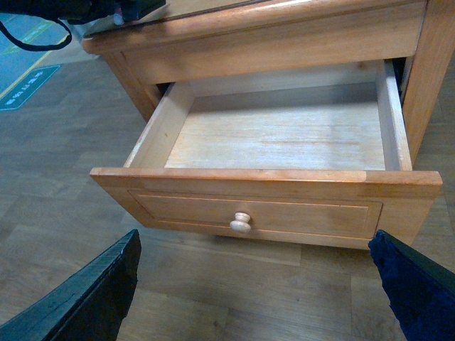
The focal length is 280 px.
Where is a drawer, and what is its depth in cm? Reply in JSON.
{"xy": [301, 150], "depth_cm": 41.8}
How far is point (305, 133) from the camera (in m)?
0.436
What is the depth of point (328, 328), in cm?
52.7
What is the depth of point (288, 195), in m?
0.286
